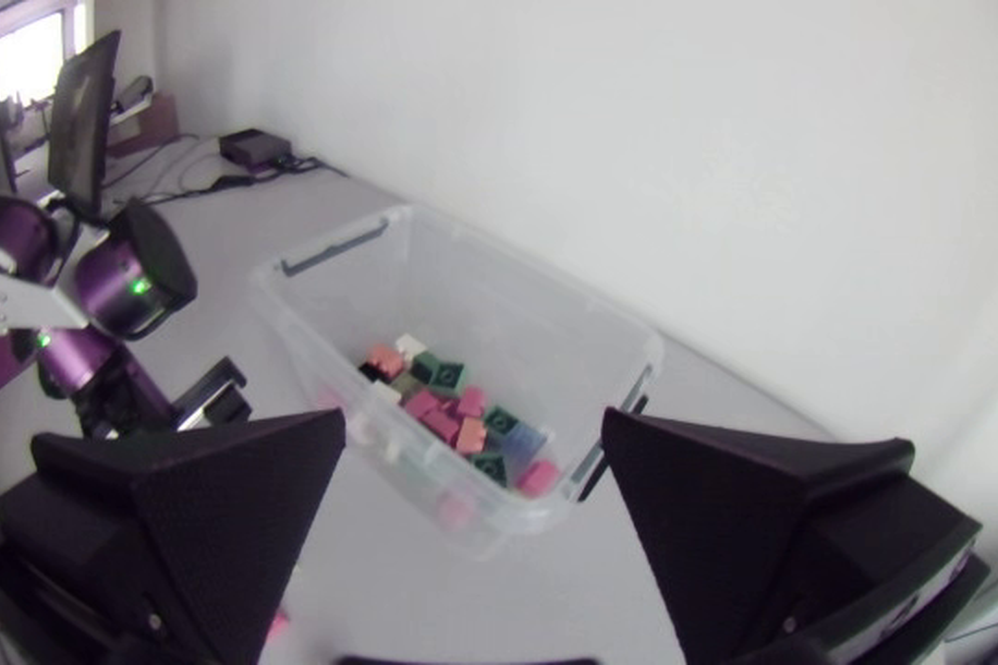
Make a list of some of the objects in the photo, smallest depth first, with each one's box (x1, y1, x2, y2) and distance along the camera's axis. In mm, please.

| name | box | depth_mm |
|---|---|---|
| pink toy block | [517, 460, 560, 499] | 353 |
| clear plastic bin | [253, 205, 662, 558] | 360 |
| pink toy block | [455, 417, 486, 454] | 378 |
| blue toy block | [499, 423, 545, 477] | 386 |
| pink toy block | [421, 410, 460, 443] | 388 |
| pink toy block | [403, 390, 440, 419] | 403 |
| pink toy block | [455, 386, 486, 417] | 411 |
| dark green toy block | [429, 362, 466, 399] | 415 |
| dark green toy block | [408, 351, 442, 384] | 439 |
| pink toy block | [368, 344, 405, 379] | 441 |

